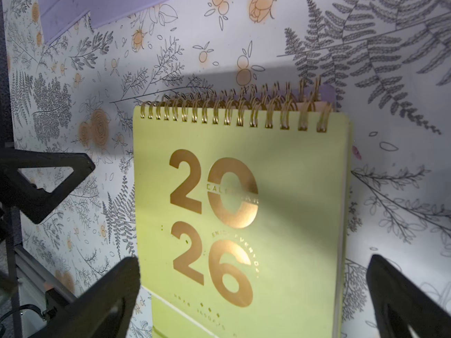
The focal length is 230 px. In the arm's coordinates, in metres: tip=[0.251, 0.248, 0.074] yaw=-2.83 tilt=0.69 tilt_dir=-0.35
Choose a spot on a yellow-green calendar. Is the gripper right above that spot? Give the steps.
Yellow-green calendar: pixel (240, 161)
Where the gripper would land: (276, 243)
Error right in the picture ≈ -0.020 m
Error up in the picture ≈ 0.036 m
Picture right, in the arm's axes = (cos(yaw), sin(yaw)) = (cos(-2.83), sin(-2.83)) = (-0.952, -0.307)
Picture up, in the arm's axes = (-sin(yaw), cos(yaw)) = (0.307, -0.952)
Move = error right × picture right + error up × picture up = -0.020 × (-0.952, -0.307) + 0.036 × (0.307, -0.952) = (0.030, -0.028) m
New position = tip + move = (0.251, 0.248) + (0.030, -0.028) = (0.281, 0.220) m
Distance to move = √(0.030² + (-0.028)²) = 0.041 m
Lined up (within 0.02 m)? 0.041 ≥ 0.02, so no
